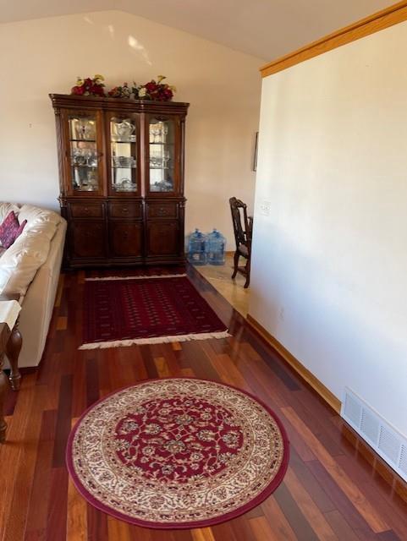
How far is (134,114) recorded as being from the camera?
15.7 feet

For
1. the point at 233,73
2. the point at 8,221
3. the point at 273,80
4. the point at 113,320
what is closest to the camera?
the point at 273,80

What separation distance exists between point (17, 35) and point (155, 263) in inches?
123

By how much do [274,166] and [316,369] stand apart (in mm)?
1520

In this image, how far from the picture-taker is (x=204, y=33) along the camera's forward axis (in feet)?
16.5

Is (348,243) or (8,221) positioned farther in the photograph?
(8,221)

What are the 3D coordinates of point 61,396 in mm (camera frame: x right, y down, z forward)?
(-874, 773, 2441)

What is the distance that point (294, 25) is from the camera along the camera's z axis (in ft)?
13.1

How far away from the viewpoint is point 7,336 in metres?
2.00

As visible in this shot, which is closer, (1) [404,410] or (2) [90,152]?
(1) [404,410]

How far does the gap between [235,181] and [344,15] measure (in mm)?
2668

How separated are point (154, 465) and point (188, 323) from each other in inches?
67.2

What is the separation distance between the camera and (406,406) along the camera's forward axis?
1.87 m

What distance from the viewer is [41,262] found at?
2746 mm

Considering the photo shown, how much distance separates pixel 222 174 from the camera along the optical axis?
5781 mm

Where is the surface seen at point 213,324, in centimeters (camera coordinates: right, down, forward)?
(9, 48, 356)

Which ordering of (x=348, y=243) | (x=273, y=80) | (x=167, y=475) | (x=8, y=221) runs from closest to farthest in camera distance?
(x=167, y=475) < (x=348, y=243) < (x=273, y=80) < (x=8, y=221)

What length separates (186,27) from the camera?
4.95m

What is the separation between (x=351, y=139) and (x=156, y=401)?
74.4 inches

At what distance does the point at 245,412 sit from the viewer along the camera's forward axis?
2338mm

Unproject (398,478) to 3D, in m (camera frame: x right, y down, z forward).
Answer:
(0.92, 0.99, 1.88)

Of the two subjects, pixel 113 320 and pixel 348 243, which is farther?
pixel 113 320

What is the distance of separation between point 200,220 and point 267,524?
4.61 metres
